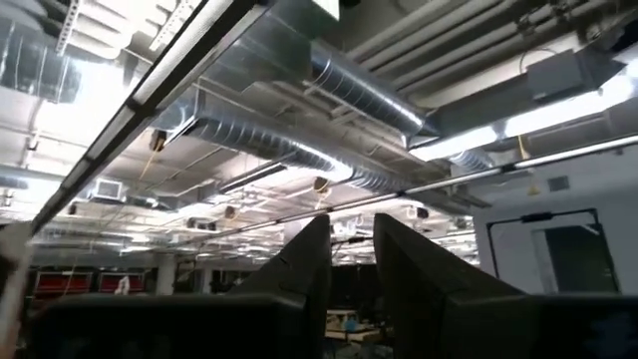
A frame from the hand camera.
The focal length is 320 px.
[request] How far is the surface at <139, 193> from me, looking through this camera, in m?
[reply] 5.052 m
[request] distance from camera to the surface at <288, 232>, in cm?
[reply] 578.9 cm
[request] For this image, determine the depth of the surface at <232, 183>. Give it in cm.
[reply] 478.2 cm
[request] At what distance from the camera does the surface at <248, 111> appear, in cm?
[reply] 312.8 cm
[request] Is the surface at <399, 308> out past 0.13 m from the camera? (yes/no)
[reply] no
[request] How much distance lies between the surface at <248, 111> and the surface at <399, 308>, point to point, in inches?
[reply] 125.7 in
